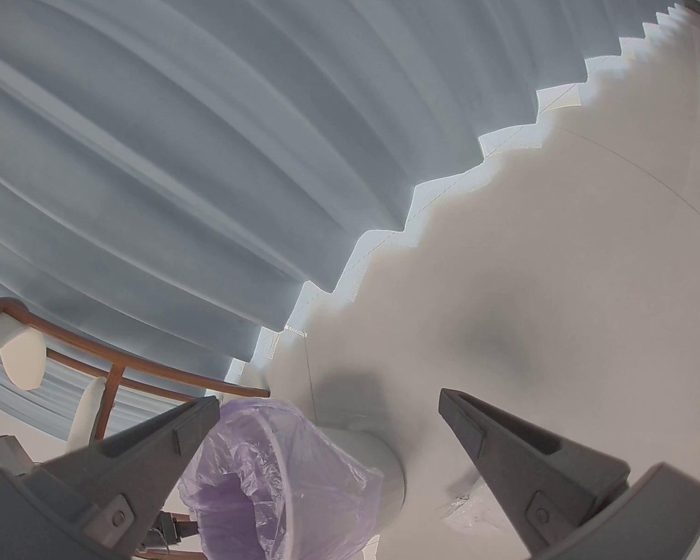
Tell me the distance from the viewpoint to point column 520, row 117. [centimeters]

39.2 centimeters

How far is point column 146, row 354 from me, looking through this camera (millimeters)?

557 millimeters

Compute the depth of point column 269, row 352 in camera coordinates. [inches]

26.8 inches

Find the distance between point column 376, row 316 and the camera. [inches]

19.1 inches

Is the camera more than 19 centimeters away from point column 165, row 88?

yes

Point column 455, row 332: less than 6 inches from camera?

no

